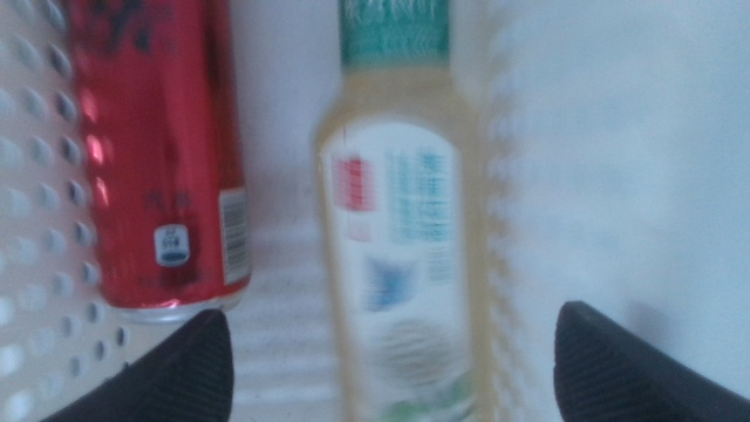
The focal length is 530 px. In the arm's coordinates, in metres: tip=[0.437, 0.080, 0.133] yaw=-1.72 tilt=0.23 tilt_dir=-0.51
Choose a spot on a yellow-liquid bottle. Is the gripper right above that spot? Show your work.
Yellow-liquid bottle: pixel (399, 223)
Going straight down, the gripper lands at: (374, 283)
Error right in the image ≈ 0.008 m
Error up in the image ≈ 0.019 m
Image right, in the arm's axes = (cos(yaw), sin(yaw)) = (cos(-1.72), sin(-1.72)) = (-0.149, -0.989)
Image up, in the arm's axes = (-sin(yaw), cos(yaw)) = (0.989, -0.149)
Move = error right × image right + error up × image up = 0.008 × (-0.149, -0.989) + 0.019 × (0.989, -0.149) = (0.018, -0.011) m
Target = tip + move = (0.437, 0.080) + (0.018, -0.011) = (0.455, 0.069) m
Length of the move = √(0.018² + (-0.011)²) = 0.021 m
Lined up (within 0.02 m)? 0.021 ≥ 0.02, so no
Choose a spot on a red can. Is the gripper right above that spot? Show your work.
Red can: pixel (158, 154)
Going straight down, the gripper lands at: (374, 283)
Error right in the image ≈ -0.067 m
Error up in the image ≈ 0.043 m
Image right, in the arm's axes = (cos(yaw), sin(yaw)) = (cos(-1.72), sin(-1.72)) = (-0.149, -0.989)
Image up, in the arm's axes = (-sin(yaw), cos(yaw)) = (0.989, -0.149)
Move = error right × image right + error up × image up = -0.067 × (-0.149, -0.989) + 0.043 × (0.989, -0.149) = (0.053, 0.060) m
Target = tip + move = (0.437, 0.080) + (0.053, 0.060) = (0.490, 0.140) m
Length of the move = √(0.053² + 0.060²) = 0.080 m
Lined up (within 0.02 m)? 0.080 ≥ 0.02, so no
